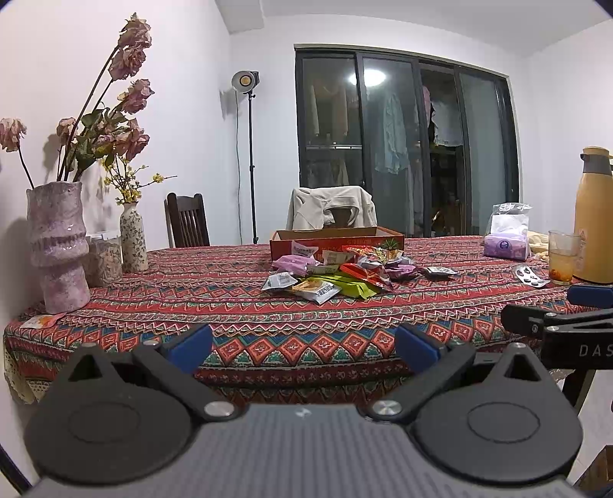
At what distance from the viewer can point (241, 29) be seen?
1.965 meters

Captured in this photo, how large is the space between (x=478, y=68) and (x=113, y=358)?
3373mm

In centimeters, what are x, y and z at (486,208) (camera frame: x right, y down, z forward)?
(185.3, -48.8, 246.1)

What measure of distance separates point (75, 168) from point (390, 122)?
2892 mm

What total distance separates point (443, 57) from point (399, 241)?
8.563 ft

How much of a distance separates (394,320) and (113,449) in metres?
0.373

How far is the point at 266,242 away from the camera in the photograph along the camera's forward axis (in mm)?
2274

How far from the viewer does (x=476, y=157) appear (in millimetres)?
2354

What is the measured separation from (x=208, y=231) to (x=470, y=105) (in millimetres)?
2729

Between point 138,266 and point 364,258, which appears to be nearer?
point 364,258

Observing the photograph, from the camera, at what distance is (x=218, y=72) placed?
5.879 feet

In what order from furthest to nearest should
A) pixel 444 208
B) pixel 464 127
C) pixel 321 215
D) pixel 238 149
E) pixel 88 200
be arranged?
1. pixel 444 208
2. pixel 464 127
3. pixel 238 149
4. pixel 321 215
5. pixel 88 200

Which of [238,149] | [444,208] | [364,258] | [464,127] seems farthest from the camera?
[444,208]

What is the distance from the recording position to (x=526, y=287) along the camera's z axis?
0.431 meters

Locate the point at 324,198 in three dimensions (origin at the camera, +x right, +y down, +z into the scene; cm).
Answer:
(12.0, -34.6, 168.8)

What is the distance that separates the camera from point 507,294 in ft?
1.347

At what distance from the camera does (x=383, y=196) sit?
9.342 feet

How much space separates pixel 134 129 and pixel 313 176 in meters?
2.236

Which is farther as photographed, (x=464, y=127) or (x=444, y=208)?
(x=444, y=208)

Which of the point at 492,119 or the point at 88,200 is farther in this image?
the point at 492,119

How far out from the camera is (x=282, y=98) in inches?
84.15

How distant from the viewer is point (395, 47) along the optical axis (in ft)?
6.736

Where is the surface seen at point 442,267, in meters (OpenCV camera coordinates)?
(0.332, 0.027, 0.633)
